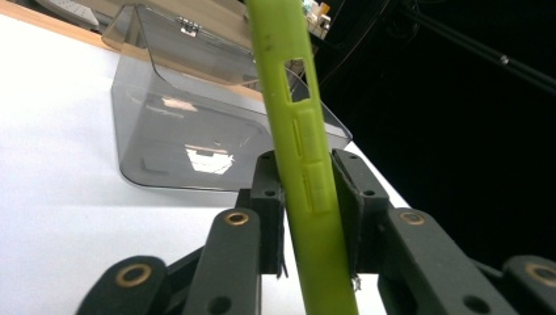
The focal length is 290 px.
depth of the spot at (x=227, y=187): 28.9 centimeters.
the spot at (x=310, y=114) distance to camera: 8.1 centimeters.
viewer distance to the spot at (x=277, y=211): 7.7 centimeters.
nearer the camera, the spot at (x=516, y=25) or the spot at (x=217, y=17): The spot at (x=516, y=25).
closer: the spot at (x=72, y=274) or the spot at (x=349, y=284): The spot at (x=349, y=284).
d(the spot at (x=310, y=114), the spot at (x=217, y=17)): 150.8 centimeters.
